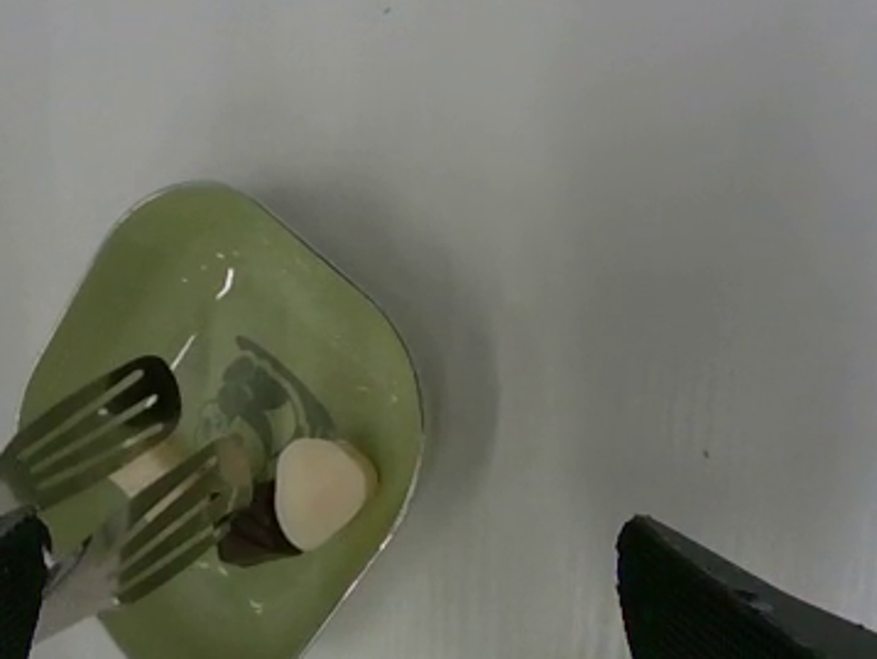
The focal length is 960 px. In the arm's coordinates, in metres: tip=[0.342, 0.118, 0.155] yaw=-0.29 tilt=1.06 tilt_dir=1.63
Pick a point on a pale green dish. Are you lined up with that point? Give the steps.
Pale green dish: pixel (302, 285)
Going straight down, the gripper lands at: (589, 515)
Offset right in the image: about -0.087 m
Offset up in the image: about 0.072 m
Image right, in the arm's axes = (cos(yaw), sin(yaw)) = (cos(-0.29), sin(-0.29)) = (0.958, -0.286)
Image up, in the arm's axes = (-sin(yaw), cos(yaw)) = (0.286, 0.958)
Move = offset right * image right + offset up * image up = -0.087 * (0.958, -0.286) + 0.072 * (0.286, 0.958) = (-0.063, 0.094) m
Goal = tip + move = (0.342, 0.118) + (-0.063, 0.094) = (0.279, 0.212) m
Length of the move = sqrt((-0.063)^2 + 0.094^2) = 0.113 m
Lined up (within 0.02 m)? 0.113 >= 0.02, so no
